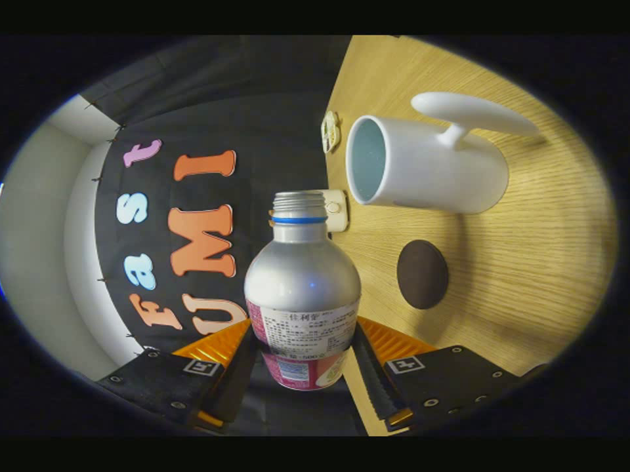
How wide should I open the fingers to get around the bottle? about 6.1 cm
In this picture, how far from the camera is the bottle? about 9.4 cm
